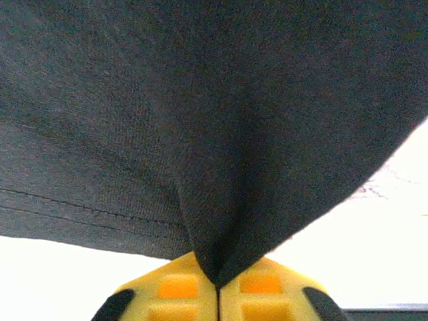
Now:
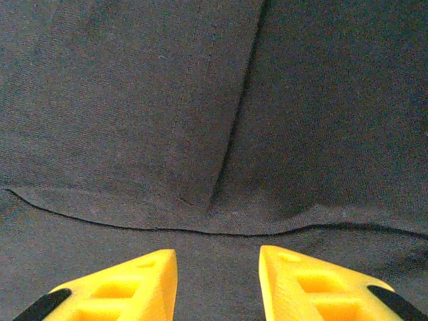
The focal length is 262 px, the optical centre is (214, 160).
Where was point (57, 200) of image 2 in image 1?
out of view
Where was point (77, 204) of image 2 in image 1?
out of view
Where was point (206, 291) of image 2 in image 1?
out of view
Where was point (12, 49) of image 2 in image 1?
out of view
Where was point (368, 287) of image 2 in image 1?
on the gripper
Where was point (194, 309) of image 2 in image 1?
out of view
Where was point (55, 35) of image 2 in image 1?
out of view
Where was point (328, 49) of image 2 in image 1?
out of view
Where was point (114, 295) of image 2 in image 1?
on the gripper
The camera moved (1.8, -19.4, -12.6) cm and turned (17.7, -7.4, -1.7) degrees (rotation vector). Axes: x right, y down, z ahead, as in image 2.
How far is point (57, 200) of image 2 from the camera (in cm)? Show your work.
Match in image 1: out of view, so can't triangulate
Depth by eye ≈ 13.5 cm
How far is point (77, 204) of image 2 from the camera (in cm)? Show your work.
Match in image 1: out of view, so can't triangulate
Depth by eye ≈ 13.5 cm
